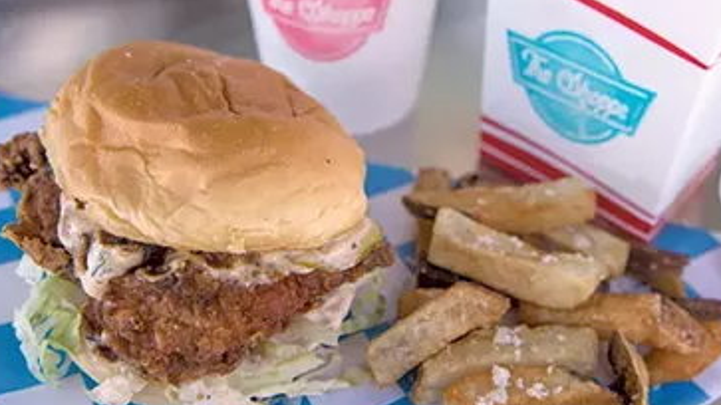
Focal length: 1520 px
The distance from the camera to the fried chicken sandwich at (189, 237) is 469 mm.
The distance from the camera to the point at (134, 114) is 477 mm.
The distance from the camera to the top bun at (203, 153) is 470 mm.
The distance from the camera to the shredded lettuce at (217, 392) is 488 mm.
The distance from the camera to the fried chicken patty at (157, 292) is 476 mm.
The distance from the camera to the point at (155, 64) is 507 mm.
